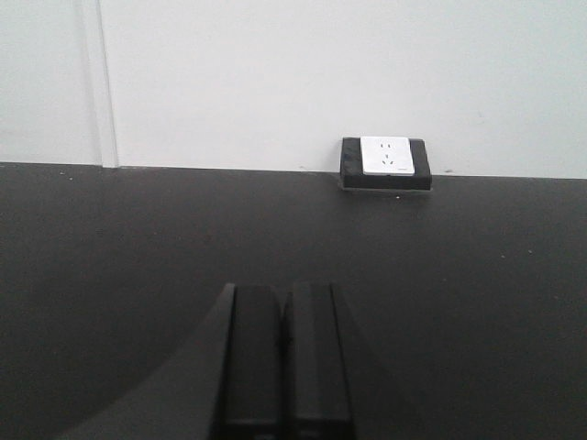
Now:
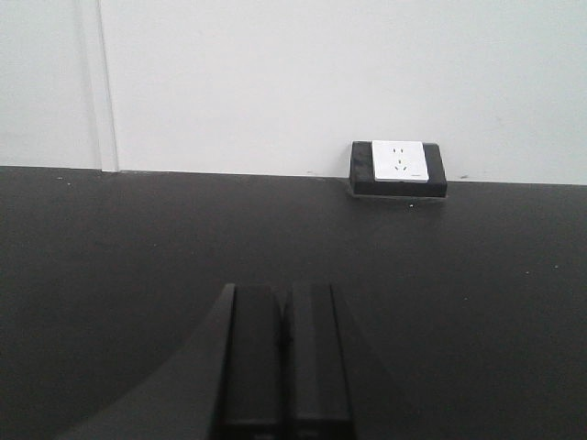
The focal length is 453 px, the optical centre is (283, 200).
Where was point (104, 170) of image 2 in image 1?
[104, 165]
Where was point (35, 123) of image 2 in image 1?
[37, 121]
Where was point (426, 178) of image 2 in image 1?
[411, 172]
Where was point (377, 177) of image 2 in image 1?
[365, 171]
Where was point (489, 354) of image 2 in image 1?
[462, 326]
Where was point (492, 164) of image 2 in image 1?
[476, 158]
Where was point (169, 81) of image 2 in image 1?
[166, 80]
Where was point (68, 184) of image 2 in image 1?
[70, 179]
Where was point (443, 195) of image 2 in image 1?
[428, 188]
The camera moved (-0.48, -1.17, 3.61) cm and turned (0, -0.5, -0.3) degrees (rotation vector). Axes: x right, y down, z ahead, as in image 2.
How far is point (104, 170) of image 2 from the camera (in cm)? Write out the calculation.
Match in image 1: (104, 165)
Lens distortion: small
Without the rotation = (104, 165) rotated by (0, 0.5, 0.3) degrees = (109, 164)
Parallax in y = 164 − 170 = -6 px, too small to triangulate
Depth by eye ≈ 82.2 cm
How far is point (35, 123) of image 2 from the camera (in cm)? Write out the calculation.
Match in image 1: (37, 121)
Lens distortion: small
Without the rotation = (37, 121) rotated by (0, 0.5, 0.3) degrees = (43, 120)
Parallax in x = 43 − 35 = 8 px, too small to triangulate
Depth by eye ≈ 79.7 cm
